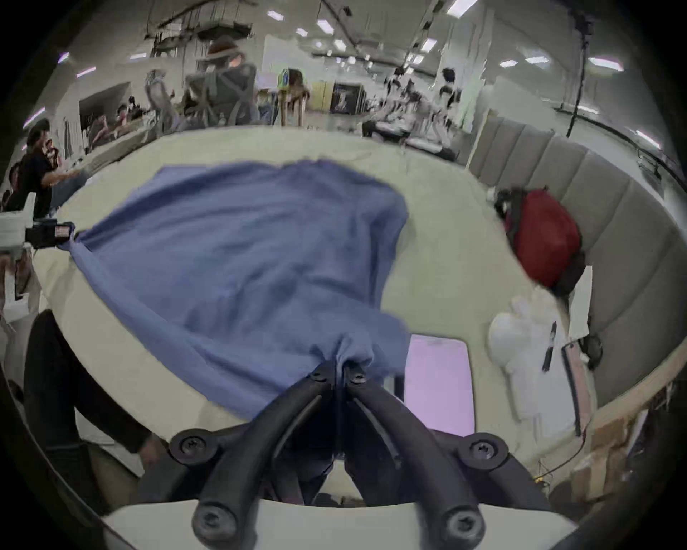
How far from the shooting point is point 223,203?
0.28 meters

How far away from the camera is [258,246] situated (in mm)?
225

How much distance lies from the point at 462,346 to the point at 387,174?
468 millimetres

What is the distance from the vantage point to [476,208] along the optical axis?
0.48 m

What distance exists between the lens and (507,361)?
0.18 m

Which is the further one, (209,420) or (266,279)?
(266,279)

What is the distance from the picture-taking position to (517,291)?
27.4cm

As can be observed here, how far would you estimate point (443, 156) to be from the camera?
226.9 centimetres

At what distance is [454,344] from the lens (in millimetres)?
189

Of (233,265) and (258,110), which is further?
(258,110)

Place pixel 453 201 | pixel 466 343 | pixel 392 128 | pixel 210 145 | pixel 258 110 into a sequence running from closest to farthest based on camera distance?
pixel 466 343 → pixel 453 201 → pixel 210 145 → pixel 258 110 → pixel 392 128

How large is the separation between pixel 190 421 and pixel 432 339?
23.7cm

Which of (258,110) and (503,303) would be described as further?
(258,110)

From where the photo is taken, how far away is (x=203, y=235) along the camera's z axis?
22.4cm

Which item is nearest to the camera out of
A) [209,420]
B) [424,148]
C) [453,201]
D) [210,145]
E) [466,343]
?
[209,420]

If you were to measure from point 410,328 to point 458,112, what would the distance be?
139.16 inches

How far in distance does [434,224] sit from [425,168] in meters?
0.43

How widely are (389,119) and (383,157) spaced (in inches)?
132.03

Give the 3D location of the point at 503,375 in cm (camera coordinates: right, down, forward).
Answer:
(18.6, 11.7, 17.1)

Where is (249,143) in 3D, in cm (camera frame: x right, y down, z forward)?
(-33.5, -46.4, 57.4)

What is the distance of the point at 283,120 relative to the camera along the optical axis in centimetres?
153.3

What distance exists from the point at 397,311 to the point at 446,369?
8.1 centimetres

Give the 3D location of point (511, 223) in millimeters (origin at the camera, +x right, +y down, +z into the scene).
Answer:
(413, -126, 380)
